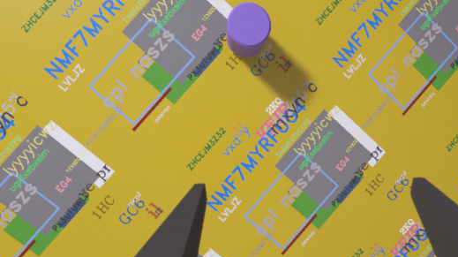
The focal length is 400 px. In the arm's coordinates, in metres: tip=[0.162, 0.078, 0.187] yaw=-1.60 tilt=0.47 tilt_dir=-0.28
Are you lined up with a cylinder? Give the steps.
Cylinder: pixel (247, 29)
Spot straight below the gripper: (254, 145)
Offset right in the image ≈ -0.006 m
Offset up in the image ≈ 0.088 m
Image right, in the arm's axes = (cos(yaw), sin(yaw)) = (cos(-1.60), sin(-1.60)) = (-0.029, -1.000)
Image up, in the arm's axes = (-sin(yaw), cos(yaw)) = (1.000, -0.029)
Move = offset right * image right + offset up * image up = -0.006 * (-0.029, -1.000) + 0.088 * (1.000, -0.029) = (0.088, 0.003) m
Goal = tip + move = (0.162, 0.078) + (0.088, 0.003) = (0.250, 0.081) m
Distance to move = sqrt(0.088^2 + 0.003^2) = 0.088 m
Lined up (within 0.02 m)? 0.088 >= 0.02, so no
